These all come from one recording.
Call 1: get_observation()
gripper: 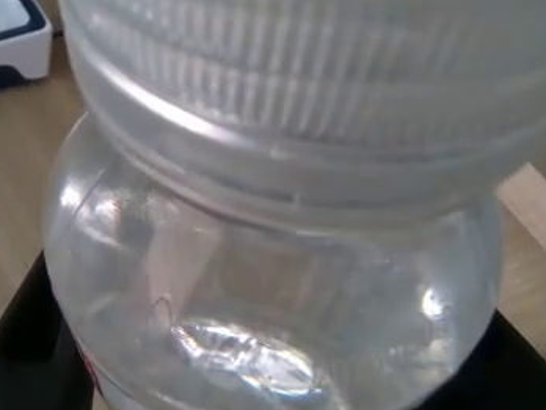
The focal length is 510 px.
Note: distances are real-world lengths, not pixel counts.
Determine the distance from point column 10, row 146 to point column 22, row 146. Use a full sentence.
The direct distance between point column 10, row 146 and point column 22, row 146 works out to 1.2 cm.

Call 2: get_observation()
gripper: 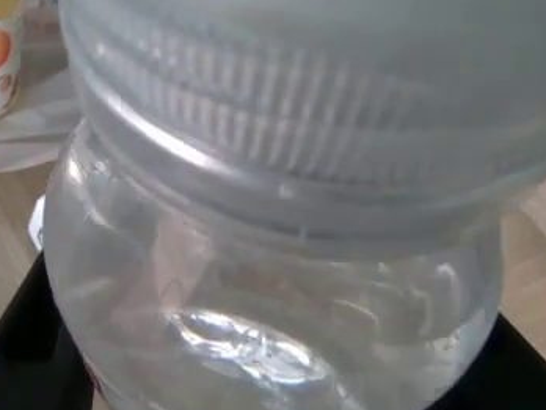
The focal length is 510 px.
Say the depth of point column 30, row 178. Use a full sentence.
Point column 30, row 178 lies at roughly 43.5 cm from the camera.

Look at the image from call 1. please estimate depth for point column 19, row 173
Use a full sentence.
Looking through the camera, point column 19, row 173 is about 43.9 cm away.

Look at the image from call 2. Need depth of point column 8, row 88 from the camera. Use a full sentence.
Along the camera's viewing axis, point column 8, row 88 is 41.9 cm out.

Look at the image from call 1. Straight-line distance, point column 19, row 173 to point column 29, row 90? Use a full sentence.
The Euclidean distance from point column 19, row 173 to point column 29, row 90 measures 10.4 cm.

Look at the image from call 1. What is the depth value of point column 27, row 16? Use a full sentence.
Point column 27, row 16 sits 45.2 cm from the camera.

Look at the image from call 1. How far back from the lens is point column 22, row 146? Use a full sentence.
The z-distance from the camera to point column 22, row 146 is 45.5 cm.

